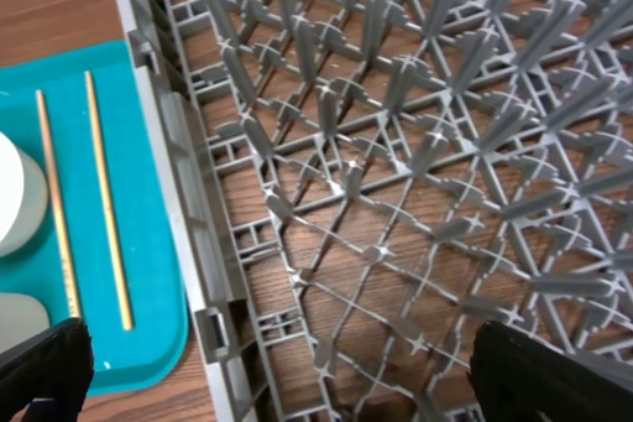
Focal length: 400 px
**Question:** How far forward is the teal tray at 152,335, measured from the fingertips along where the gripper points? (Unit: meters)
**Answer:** 0.18 m

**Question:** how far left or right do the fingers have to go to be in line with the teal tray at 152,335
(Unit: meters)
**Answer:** 0.11 m to the left

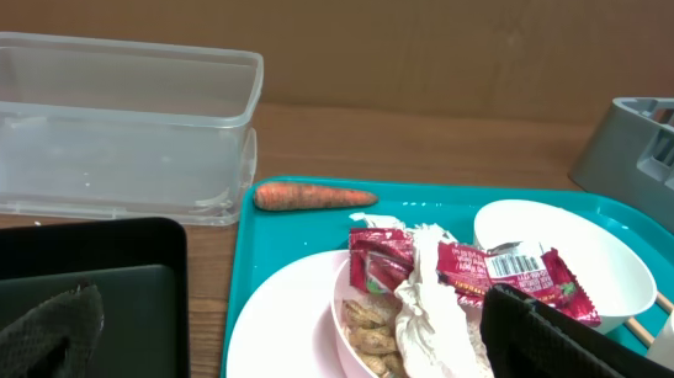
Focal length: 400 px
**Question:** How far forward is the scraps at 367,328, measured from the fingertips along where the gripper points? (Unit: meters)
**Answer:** 0.11 m

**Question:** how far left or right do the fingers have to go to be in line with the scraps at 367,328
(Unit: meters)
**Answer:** 0.05 m to the right

